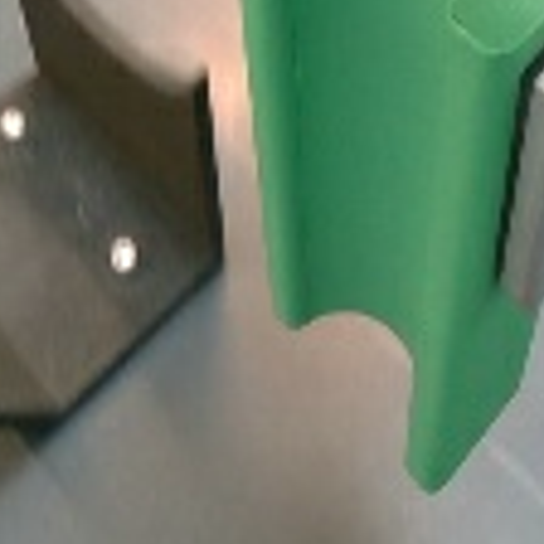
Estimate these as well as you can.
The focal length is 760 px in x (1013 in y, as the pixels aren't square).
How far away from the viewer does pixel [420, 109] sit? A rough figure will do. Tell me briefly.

Roughly 147 mm.

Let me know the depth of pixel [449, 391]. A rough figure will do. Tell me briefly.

150 mm, roughly.

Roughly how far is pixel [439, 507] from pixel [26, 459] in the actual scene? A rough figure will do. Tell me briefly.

Straight line: 144 mm.

